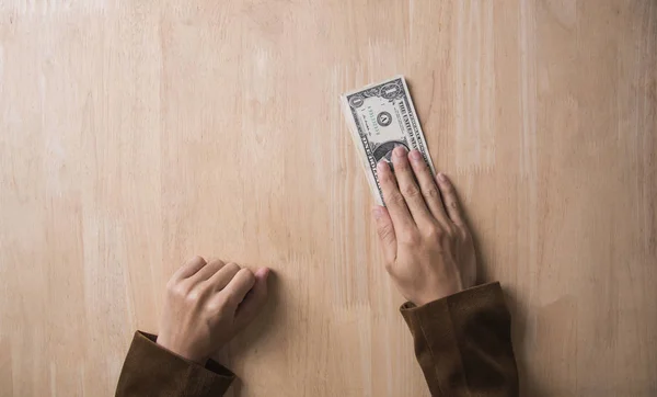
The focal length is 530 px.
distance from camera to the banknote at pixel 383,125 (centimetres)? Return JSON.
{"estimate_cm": 57}
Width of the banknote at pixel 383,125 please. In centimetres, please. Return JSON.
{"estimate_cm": 7}
